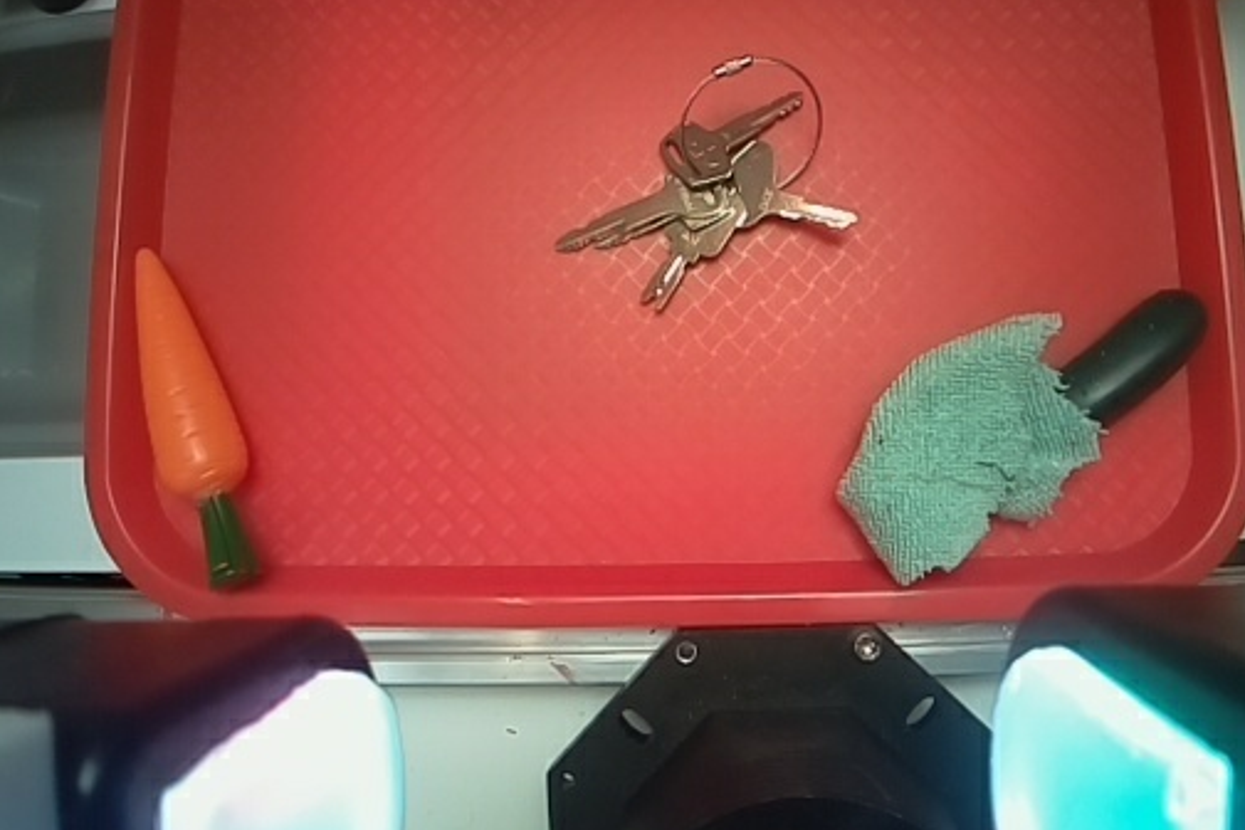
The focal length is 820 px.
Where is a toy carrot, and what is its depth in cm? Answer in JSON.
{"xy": [186, 411], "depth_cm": 28.4}
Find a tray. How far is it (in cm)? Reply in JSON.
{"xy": [653, 586], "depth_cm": 28.0}
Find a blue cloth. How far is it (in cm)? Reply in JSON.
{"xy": [964, 450], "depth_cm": 27.8}
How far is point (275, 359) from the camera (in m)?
0.30
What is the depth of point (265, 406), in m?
0.30
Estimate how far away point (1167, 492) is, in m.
0.28
